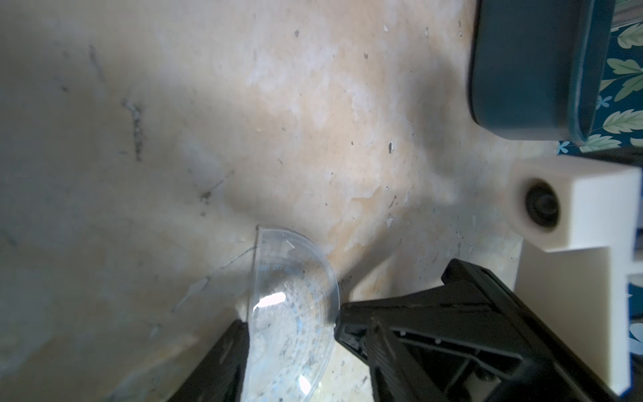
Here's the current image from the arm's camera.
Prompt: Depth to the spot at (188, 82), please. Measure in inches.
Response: Approx. 3in

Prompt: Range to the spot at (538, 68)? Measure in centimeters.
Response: Approx. 16cm

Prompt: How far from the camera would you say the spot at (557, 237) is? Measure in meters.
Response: Approx. 0.08m

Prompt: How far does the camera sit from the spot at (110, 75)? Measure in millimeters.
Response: Approx. 61mm

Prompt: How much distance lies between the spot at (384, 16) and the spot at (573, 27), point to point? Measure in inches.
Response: Approx. 5in

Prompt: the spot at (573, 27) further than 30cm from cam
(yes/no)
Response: No

